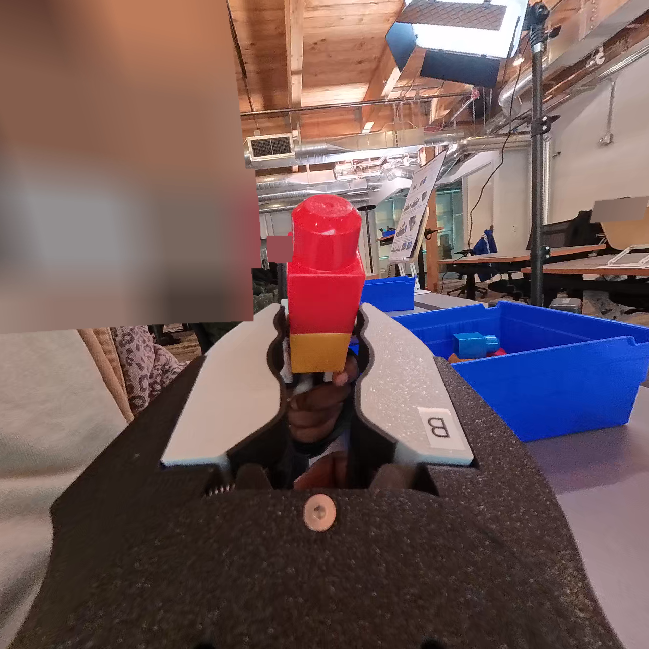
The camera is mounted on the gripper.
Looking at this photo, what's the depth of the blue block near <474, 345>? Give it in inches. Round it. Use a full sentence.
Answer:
The blue block near <474, 345> is at a depth of 16 in.
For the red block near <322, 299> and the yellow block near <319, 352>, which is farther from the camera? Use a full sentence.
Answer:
In terms of distance to the camera, between the red block near <322, 299> and the yellow block near <319, 352> the larger belongs to the yellow block.
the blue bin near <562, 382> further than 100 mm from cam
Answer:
yes
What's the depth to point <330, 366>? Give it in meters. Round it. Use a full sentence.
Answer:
Point <330, 366> lies at roughly 0.15 m from the camera.
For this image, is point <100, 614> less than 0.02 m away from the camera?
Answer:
no
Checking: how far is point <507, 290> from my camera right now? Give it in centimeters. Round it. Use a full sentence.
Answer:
Point <507, 290> is at a depth of 230 cm.
